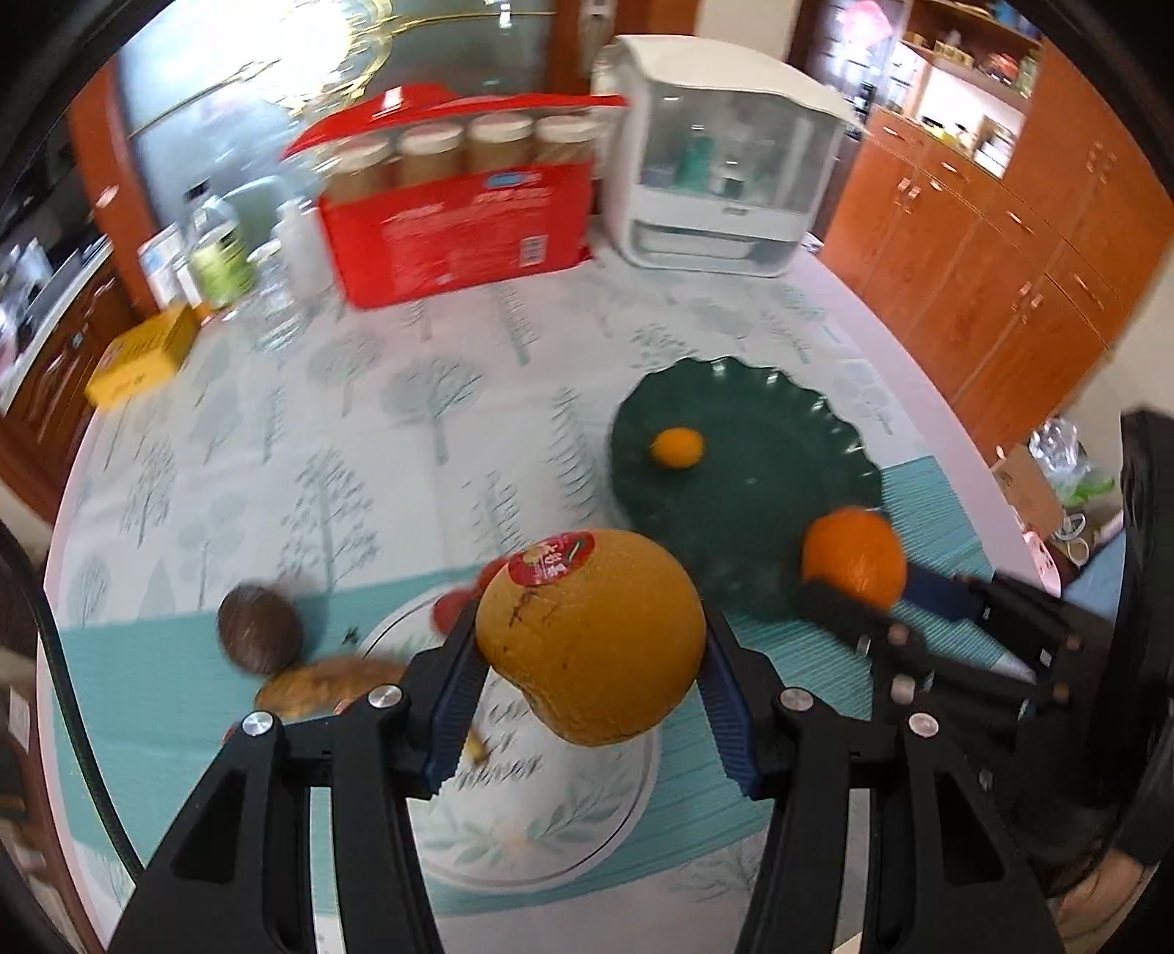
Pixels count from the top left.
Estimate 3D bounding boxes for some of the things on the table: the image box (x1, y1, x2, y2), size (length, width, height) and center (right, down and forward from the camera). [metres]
dark brown avocado: [217, 583, 304, 676]; [0.052, 0.052, 0.057]; [-0.203, 0.099, 0.221] m

